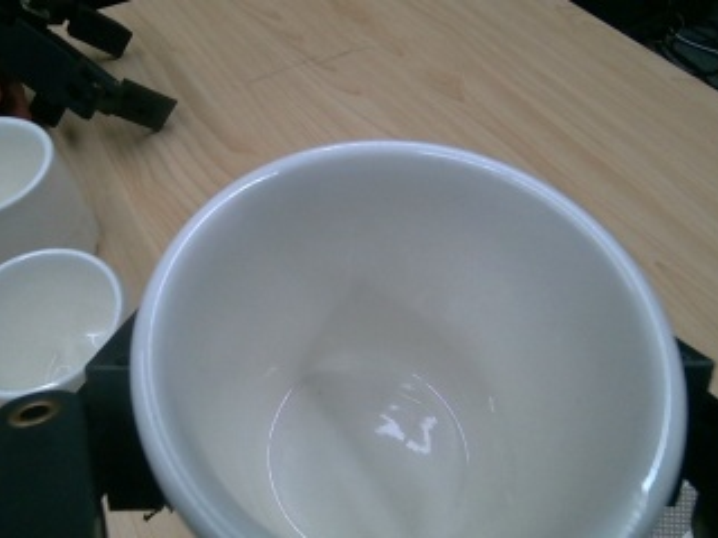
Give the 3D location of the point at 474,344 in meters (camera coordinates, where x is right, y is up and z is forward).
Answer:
(0.023, -0.015, 0.101)

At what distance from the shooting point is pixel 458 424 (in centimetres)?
10.6

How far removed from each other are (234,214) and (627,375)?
0.066 m

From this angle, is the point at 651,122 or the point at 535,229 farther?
the point at 651,122

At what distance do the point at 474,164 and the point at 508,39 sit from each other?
38.5 centimetres

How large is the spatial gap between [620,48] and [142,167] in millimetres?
394

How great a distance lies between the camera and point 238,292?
0.088m

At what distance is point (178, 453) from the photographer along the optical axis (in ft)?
0.195

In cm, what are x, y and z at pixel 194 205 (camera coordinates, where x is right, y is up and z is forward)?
(-10.1, 3.9, 29.2)

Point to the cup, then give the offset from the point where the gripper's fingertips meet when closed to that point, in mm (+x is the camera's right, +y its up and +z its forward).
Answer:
(409, 346), offset (10, -9, 0)

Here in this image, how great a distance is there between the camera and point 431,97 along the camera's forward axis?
0.365 metres

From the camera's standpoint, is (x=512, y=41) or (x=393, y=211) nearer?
(x=393, y=211)

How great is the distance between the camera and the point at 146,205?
0.948ft

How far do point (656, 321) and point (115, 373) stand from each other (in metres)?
0.079

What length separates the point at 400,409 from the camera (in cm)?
11.0

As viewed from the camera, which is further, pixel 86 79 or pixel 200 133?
pixel 200 133

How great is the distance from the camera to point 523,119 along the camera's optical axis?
359 mm

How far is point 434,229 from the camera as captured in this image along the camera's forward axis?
9.6 centimetres
